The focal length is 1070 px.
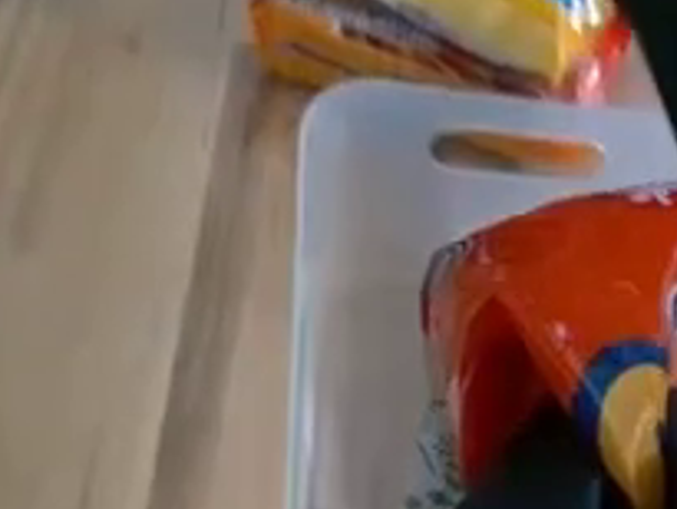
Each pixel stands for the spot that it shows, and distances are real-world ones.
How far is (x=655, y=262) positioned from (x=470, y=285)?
20 mm

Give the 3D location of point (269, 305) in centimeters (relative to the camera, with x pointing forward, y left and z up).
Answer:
(35.9, 2.1, -1.7)

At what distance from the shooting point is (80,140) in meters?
0.39

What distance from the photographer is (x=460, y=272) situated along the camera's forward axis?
4.29 inches

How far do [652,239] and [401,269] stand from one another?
0.26 metres

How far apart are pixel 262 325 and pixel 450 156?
0.273 feet

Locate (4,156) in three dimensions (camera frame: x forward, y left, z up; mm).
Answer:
(383, 109, 33)

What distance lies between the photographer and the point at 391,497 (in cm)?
32.2

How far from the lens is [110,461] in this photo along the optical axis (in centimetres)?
32.0

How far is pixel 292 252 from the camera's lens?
37.5cm

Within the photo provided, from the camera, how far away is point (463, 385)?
0.339 feet

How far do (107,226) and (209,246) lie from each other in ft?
0.11

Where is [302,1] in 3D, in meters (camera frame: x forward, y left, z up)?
(0.394, 0.011, 0.091)

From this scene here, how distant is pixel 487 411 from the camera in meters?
0.10

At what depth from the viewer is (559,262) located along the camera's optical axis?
0.11 m

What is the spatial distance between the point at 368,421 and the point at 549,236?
234mm

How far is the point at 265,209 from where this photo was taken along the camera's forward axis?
38.4cm
